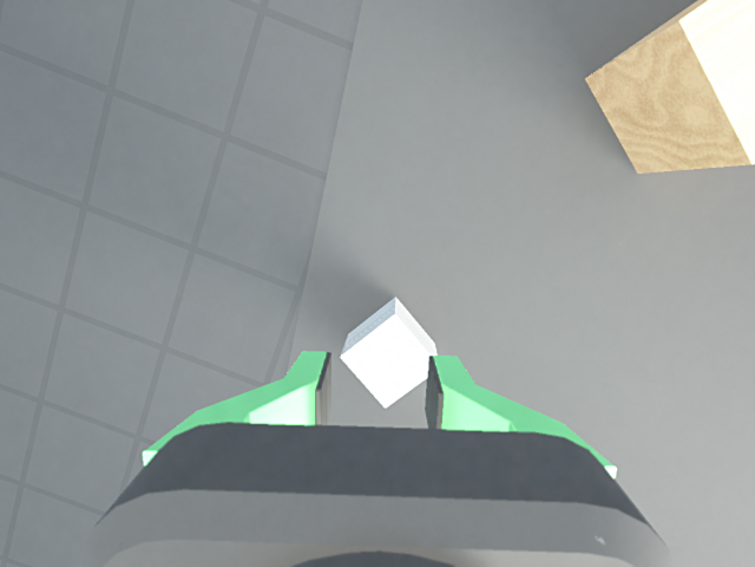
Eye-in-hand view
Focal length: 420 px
How far ahead of your fingertips is the block at (389,352), counting only the way the gripper faces? Tell me briefly.
About 2.3 centimetres.

How far ahead of your fingertips is the surface at (26,515), counting only the way the gripper faces? Tell me briefly.
About 5.9 centimetres.

How far ahead of your fingertips is the surface at (464,202), counting only the way the gripper faces? Tell me briefly.
About 5.3 centimetres.

How far ahead of your fingertips is the surface at (433,313), counting only the way the gripper faces? Tell me briefly.
About 5.3 centimetres.

In the wrist view, how should the gripper be shifted to sit in line with the block at (685,90)? Tell me briefly.
About 9.4 centimetres to the right and 9.7 centimetres up.

Gripper aimed at the surface at (433,313), within 5 centimetres?
Yes

